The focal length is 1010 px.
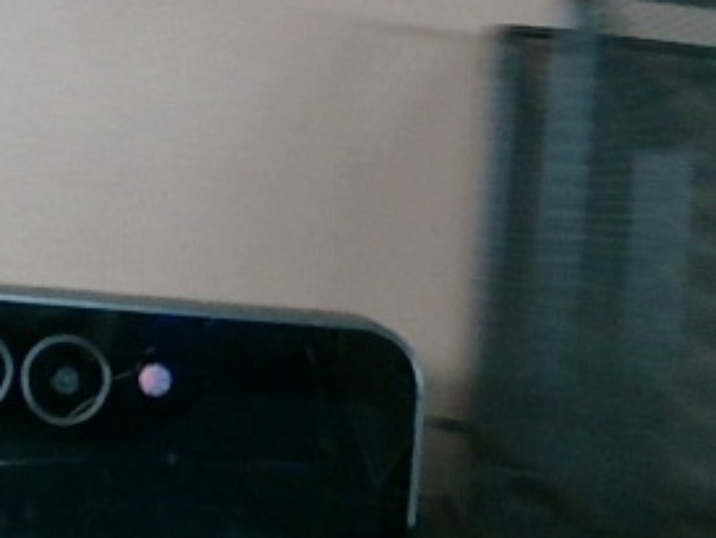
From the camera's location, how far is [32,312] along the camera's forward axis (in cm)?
14.1

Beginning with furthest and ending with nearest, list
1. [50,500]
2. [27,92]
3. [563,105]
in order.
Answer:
[27,92], [563,105], [50,500]

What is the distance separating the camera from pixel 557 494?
10.72 inches

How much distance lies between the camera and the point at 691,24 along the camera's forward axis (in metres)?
0.34

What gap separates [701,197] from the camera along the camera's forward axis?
36.8 centimetres

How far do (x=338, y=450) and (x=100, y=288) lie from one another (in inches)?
7.75

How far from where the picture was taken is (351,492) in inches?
5.86

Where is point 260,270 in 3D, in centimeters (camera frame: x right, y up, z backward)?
(-3.3, 0.0, -33.7)

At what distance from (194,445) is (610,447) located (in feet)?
0.50

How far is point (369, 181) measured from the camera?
34.4cm

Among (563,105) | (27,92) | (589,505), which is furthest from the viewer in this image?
(27,92)

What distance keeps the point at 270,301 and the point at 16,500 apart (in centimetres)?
19.8

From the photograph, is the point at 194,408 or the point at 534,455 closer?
the point at 194,408

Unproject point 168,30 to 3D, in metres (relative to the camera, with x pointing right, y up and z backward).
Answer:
(-0.063, 0.080, -0.327)

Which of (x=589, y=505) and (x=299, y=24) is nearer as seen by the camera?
(x=589, y=505)

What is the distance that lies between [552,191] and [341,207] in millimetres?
84

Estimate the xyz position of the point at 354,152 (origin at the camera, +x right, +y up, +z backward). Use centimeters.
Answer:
(-0.2, 3.9, -34.2)

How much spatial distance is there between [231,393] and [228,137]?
0.20m

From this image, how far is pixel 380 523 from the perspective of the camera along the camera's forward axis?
5.88 inches

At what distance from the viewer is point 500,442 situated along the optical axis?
32.1 centimetres

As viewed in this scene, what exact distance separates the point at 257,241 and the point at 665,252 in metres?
0.14

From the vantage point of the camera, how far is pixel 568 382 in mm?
282
